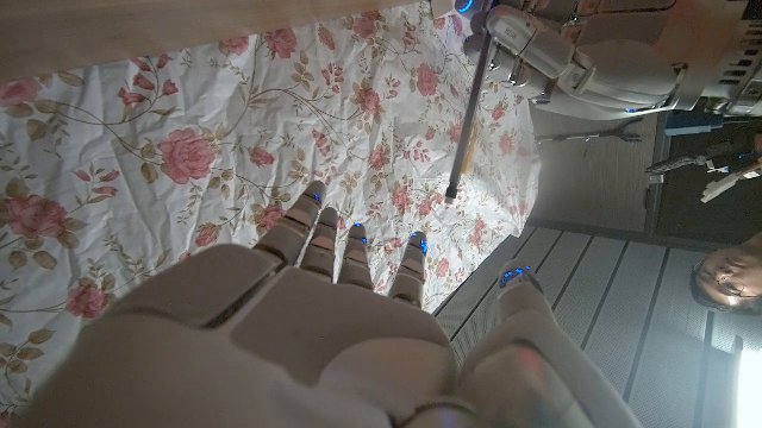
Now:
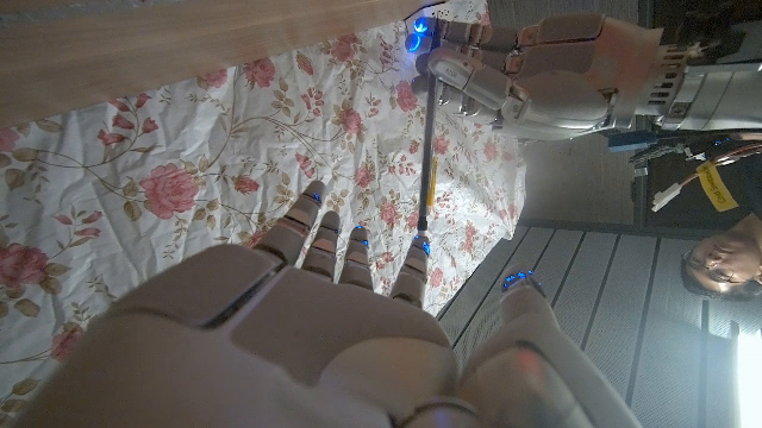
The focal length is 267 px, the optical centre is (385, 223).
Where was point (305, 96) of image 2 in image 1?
[325, 72]
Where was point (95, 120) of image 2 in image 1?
[116, 77]
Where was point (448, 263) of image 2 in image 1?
[455, 254]
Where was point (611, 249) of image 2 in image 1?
[618, 255]
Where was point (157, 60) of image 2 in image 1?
[182, 17]
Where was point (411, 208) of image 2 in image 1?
[422, 196]
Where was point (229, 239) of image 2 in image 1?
[241, 210]
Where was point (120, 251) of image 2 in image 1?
[136, 212]
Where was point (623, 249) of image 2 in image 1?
[630, 256]
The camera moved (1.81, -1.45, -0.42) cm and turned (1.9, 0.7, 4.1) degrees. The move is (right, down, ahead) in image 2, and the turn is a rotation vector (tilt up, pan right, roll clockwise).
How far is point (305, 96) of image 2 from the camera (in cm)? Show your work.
Same point in image 1: (325, 72)
Lens distortion: small, but non-square pixels can throw off triangulation
Depth by eye ≈ 57.6 cm
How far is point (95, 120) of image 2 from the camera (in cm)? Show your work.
Same point in image 1: (116, 77)
Lens distortion: small, but non-square pixels can throw off triangulation
Depth by eye ≈ 39.1 cm
